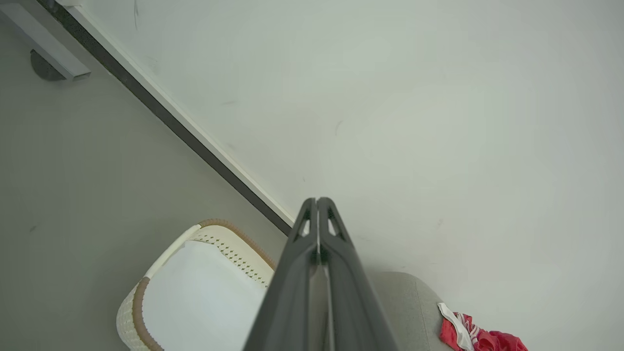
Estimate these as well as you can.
- The point at (x=133, y=52): more than 40 cm from the lens or not? Answer yes or no.
= yes
- The point at (x=245, y=218): more than 200 cm from the lens or not? Answer yes or no.
= no
- The point at (x=81, y=98): more than 30 cm from the lens or not? Answer yes or no.
= yes
- The point at (x=531, y=158): more than 30 cm from the lens or not? Answer yes or no.
= yes
- The point at (x=65, y=61): more than 28 cm from the lens or not? Answer yes or no.
= yes
- The point at (x=57, y=182): more than 20 cm from the lens or not? Answer yes or no.
= yes
- How far is the point at (x=80, y=70) from me, looking through this camera? (in cm) Digits only.
= 43.8
- Distance, the point at (x=65, y=61) to the point at (x=57, y=182)? (in cm) Digits only.
= 23.1
